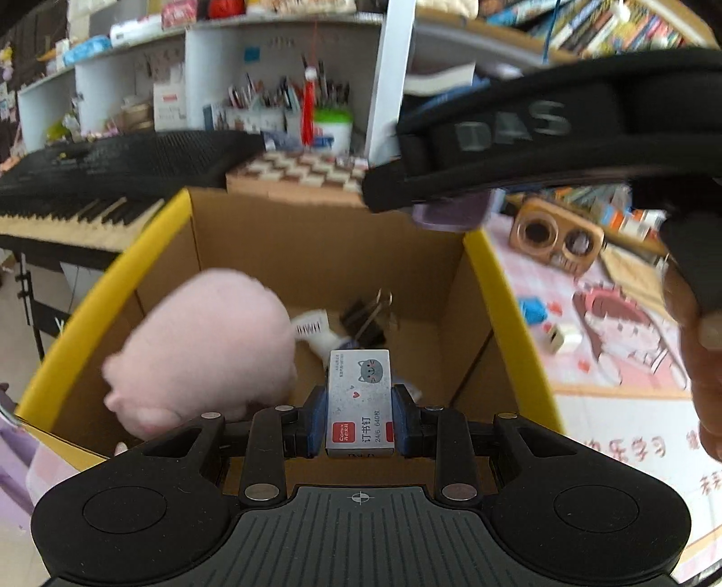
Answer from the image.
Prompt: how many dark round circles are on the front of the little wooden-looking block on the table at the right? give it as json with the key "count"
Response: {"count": 2}

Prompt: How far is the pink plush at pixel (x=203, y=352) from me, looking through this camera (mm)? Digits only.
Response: 138

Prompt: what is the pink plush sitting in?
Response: an open cardboard box

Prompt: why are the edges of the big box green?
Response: they're yellow, not green

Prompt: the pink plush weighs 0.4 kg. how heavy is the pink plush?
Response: the pink plush weighs 0.4 kg.

